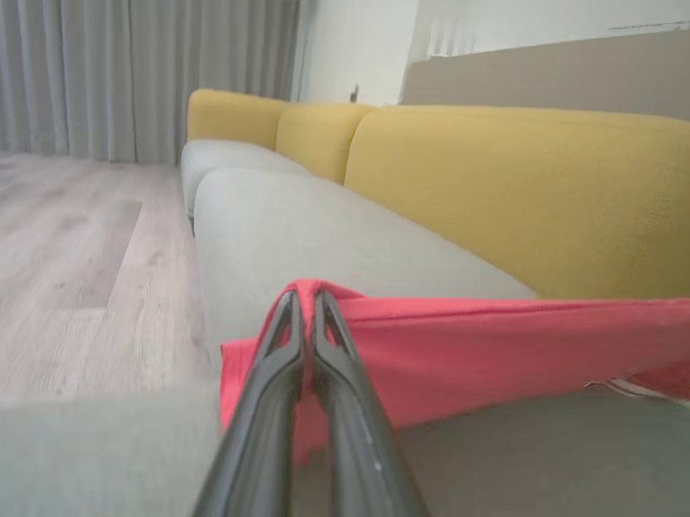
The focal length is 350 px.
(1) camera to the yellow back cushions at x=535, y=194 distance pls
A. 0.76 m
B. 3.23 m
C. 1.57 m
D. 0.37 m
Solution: A.
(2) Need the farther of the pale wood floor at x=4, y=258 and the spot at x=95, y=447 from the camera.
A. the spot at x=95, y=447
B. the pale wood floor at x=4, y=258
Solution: B.
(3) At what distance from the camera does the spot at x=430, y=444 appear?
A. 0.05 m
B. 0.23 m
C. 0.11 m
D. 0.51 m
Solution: B.
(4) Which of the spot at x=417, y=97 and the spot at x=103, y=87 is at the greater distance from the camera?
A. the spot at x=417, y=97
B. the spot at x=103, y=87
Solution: B.
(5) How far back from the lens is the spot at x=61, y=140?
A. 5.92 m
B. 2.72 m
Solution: B.
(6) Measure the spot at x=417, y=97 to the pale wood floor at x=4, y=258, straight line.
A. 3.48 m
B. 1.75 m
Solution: B.
